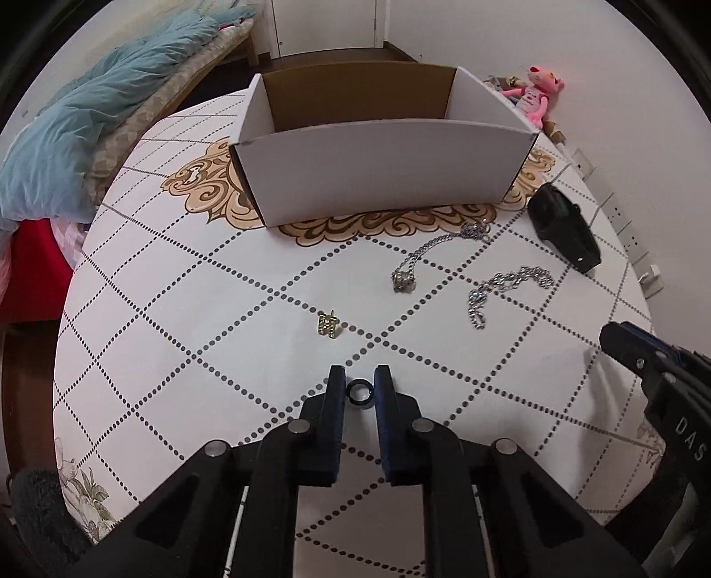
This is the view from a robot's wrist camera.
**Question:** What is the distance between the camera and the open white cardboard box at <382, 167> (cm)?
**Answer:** About 14.0 centimetres

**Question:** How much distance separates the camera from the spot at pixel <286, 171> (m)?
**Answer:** About 0.130 metres

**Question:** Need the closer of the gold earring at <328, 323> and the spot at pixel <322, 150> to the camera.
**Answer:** The spot at pixel <322, 150>

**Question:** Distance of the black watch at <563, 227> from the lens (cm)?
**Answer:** About 14.7 centimetres

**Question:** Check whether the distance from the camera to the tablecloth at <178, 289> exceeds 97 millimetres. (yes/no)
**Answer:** Yes

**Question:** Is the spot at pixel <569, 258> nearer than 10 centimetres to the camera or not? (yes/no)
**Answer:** No

